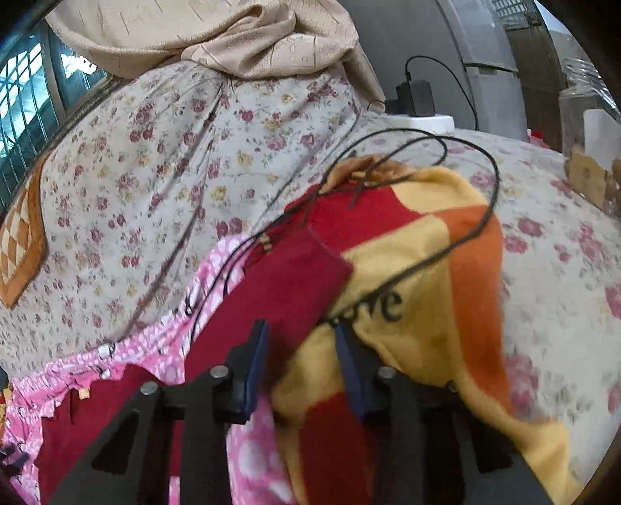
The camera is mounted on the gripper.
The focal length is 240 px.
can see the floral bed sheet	Y
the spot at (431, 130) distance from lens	0.288 m
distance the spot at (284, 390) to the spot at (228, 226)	0.275 m
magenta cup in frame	N
